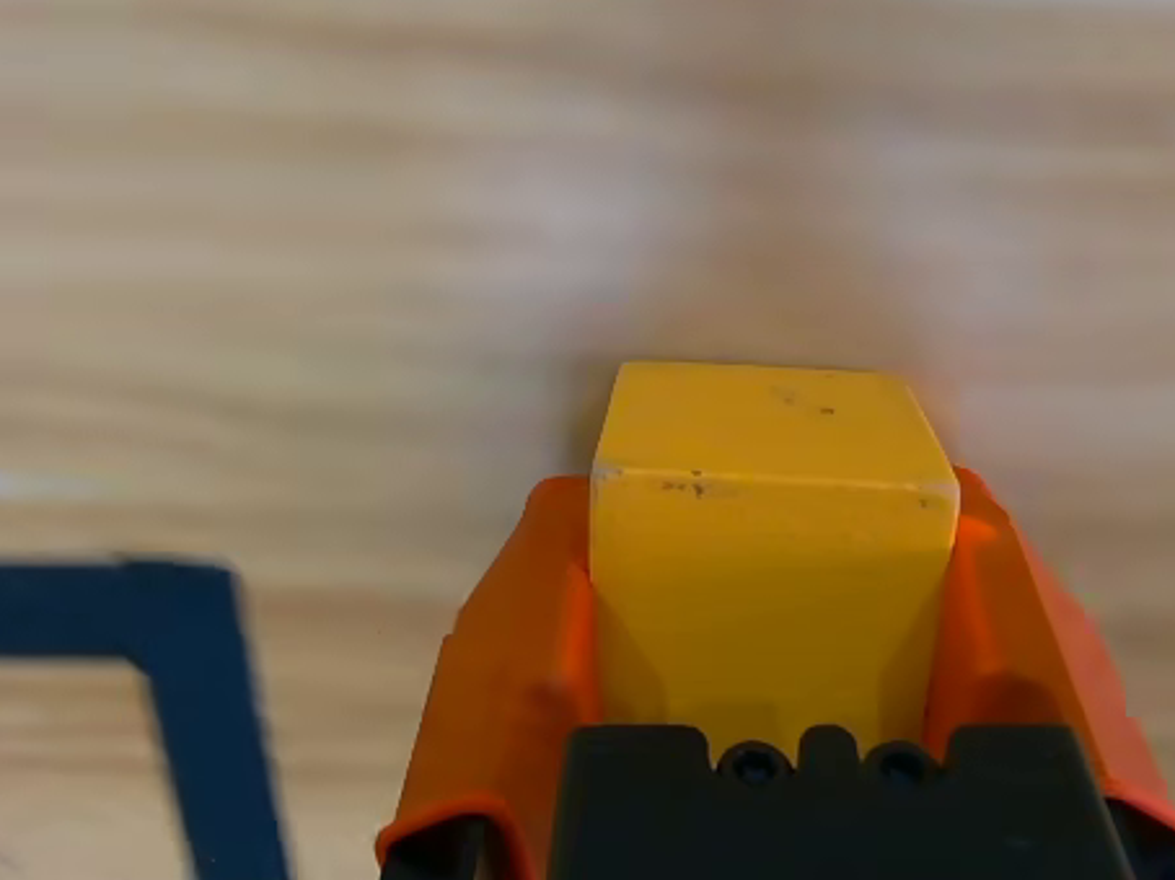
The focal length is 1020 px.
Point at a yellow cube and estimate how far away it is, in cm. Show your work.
Pixel: (772, 503)
Edge pixels: (592, 553), (943, 570)
Span in the image = √((943 − 592)² + (570 − 553)²) = 351 px
Actual span ≈ 4.1 cm
Distance from the camera = focal length × actual span ÷ span in the image = 1020 × 4.1 ÷ 351 = 11.9 cm
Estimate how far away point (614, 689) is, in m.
0.124
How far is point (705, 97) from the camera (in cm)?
13.2
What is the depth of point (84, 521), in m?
0.158
